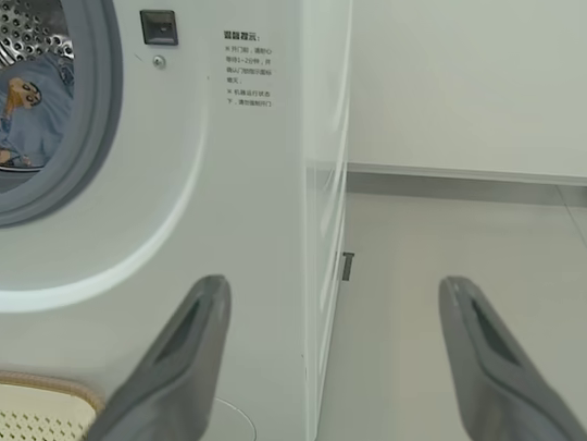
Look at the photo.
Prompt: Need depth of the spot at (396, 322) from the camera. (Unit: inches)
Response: about 30.5 inches

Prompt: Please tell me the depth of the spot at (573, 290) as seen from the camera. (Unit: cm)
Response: about 82.6 centimetres

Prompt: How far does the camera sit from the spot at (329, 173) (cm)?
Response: about 50.9 centimetres

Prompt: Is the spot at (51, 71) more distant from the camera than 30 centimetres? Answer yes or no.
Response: yes

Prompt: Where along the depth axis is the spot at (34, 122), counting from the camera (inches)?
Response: about 22.0 inches

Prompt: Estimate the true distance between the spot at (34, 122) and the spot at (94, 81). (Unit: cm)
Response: about 21.9 centimetres

